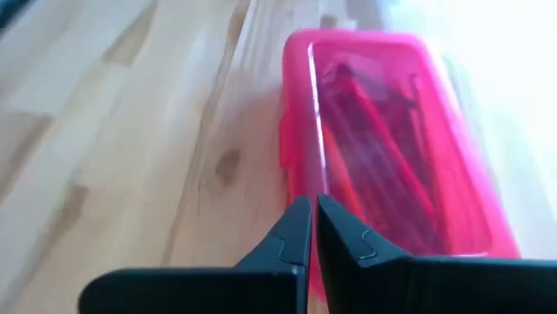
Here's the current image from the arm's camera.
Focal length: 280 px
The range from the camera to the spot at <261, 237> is 20.8 cm.
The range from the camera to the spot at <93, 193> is 21.0 cm.
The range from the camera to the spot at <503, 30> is 35.9 cm.
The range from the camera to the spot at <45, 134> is 22.8 cm.
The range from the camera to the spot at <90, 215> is 20.3 cm.
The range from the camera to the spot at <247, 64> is 28.6 cm.
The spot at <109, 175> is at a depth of 21.8 cm.
